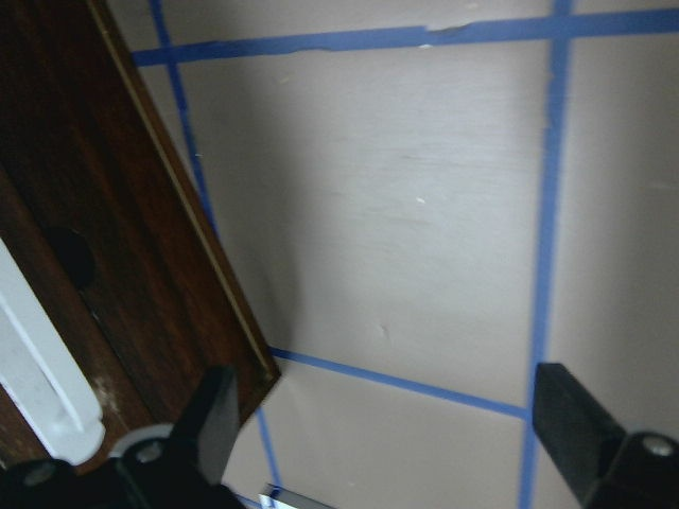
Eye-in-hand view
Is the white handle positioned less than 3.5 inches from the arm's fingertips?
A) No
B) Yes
A
